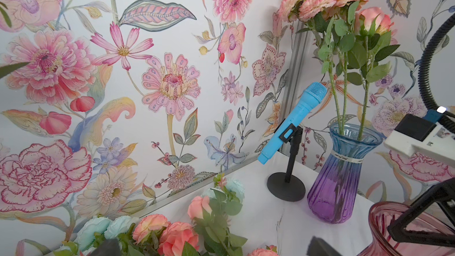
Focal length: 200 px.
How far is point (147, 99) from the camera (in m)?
0.429
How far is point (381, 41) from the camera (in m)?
0.440
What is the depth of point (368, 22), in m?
0.429
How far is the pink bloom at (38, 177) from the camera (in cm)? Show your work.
Physical size ≈ 12.1 cm
Edges: (30, 146), (46, 207)
Size in pixels = sqrt((46 - 30)^2 + (207 - 146)^2) = 63 px
Depth = focal length * physical size / size in pixels = 200 * 12.1 / 63 = 38.4 cm
